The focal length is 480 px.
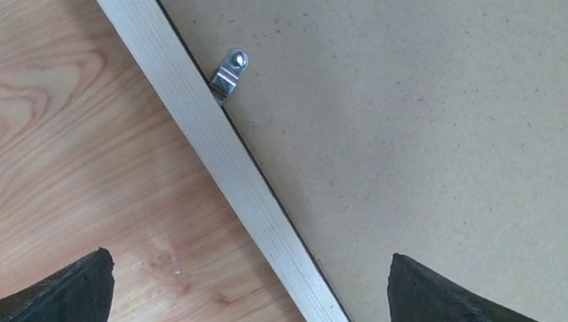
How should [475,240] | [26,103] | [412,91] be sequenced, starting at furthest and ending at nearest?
[475,240] > [412,91] > [26,103]

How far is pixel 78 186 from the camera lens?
212mm

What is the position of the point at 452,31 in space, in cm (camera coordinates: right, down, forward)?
(7.4, -5.6, 22.4)

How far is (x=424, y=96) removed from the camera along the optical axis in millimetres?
228

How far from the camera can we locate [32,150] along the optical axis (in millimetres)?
206

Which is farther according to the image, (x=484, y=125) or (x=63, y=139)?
(x=484, y=125)

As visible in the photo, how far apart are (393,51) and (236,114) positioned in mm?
74

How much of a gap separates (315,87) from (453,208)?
9.3 centimetres

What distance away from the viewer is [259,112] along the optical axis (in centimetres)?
21.6

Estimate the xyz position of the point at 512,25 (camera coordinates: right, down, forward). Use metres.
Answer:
(0.102, -0.060, 0.228)

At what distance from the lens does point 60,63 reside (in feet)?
0.660

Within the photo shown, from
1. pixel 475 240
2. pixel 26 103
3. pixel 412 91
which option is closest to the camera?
pixel 26 103

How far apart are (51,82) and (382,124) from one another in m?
0.146

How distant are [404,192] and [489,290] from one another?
0.076 meters

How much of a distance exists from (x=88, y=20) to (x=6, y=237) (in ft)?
0.343

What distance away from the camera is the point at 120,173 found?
214 mm

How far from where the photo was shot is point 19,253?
0.214 meters

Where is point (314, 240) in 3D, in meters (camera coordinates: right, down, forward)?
(0.015, 0.039, 0.233)

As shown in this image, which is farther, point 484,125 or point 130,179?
point 484,125

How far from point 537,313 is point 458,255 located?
6.1 centimetres

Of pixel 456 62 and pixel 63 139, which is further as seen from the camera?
pixel 456 62

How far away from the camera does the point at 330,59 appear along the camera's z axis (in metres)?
0.215

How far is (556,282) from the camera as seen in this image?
0.261 m
